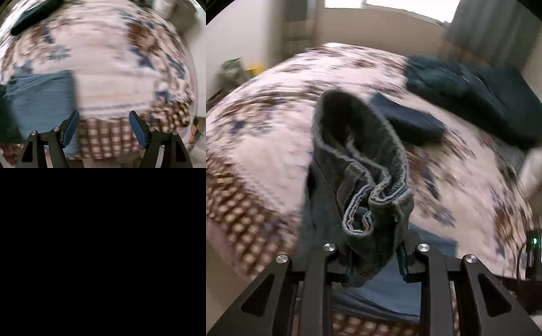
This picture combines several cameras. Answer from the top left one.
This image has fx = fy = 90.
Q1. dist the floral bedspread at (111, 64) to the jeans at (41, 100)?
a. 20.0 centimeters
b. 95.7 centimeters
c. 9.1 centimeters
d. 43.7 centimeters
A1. a

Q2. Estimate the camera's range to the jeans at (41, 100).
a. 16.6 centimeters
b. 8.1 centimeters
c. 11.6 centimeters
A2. a

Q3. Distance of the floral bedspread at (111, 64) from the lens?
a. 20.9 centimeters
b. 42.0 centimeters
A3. a

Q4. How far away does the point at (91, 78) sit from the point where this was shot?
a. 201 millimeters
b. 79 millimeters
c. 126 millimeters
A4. a

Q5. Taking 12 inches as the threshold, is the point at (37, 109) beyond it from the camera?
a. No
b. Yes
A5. a

